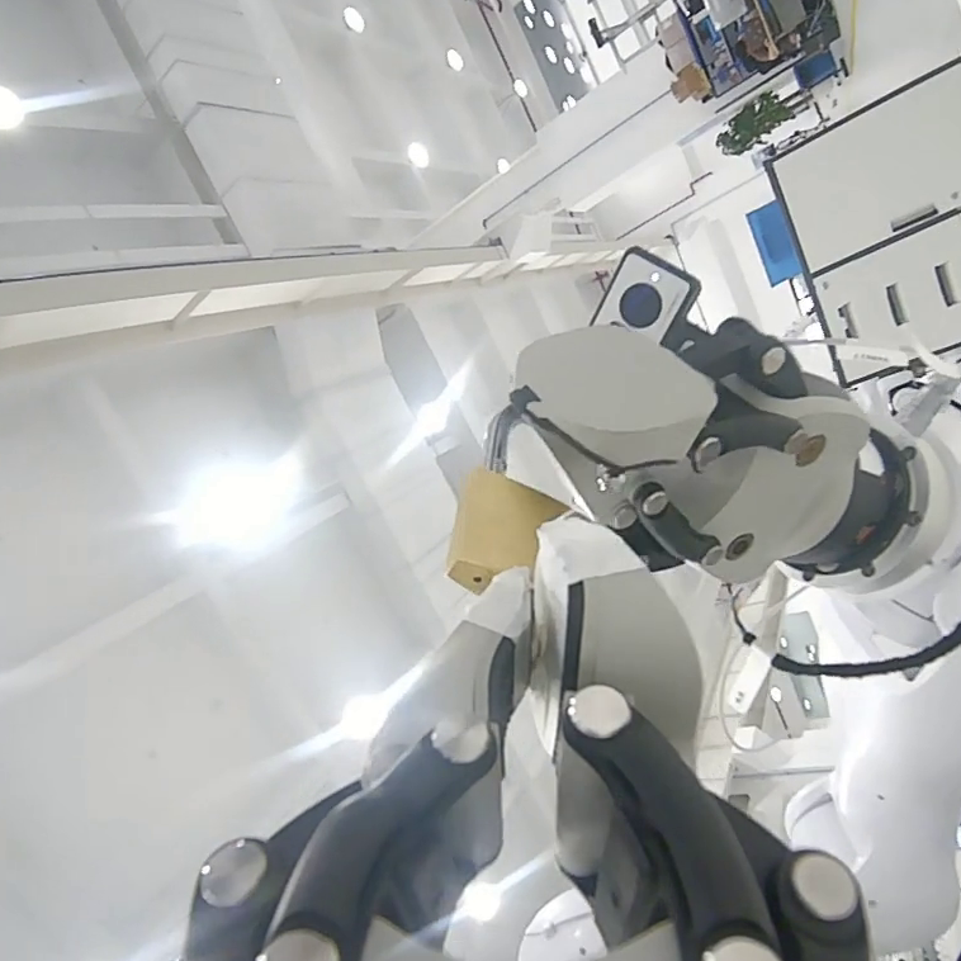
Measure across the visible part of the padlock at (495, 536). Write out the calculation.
Physical size ≈ 3.4 cm
Opposite edges: (468, 591), (522, 485)
Apparent size = √((522 − 468)² + (591 − 485)²) = 119 px
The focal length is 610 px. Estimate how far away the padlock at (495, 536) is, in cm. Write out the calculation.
Distance = focal length × physical size ÷ apparent size = 610 × 3.4 ÷ 119 = 17.4 cm
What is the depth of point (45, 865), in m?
2.46
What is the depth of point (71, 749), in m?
2.64
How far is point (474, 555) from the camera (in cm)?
16.8
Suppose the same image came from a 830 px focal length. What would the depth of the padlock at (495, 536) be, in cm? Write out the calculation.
Distance = focal length × physical size ÷ apparent size = 830 × 3.4 ÷ 119 = 23.7 cm
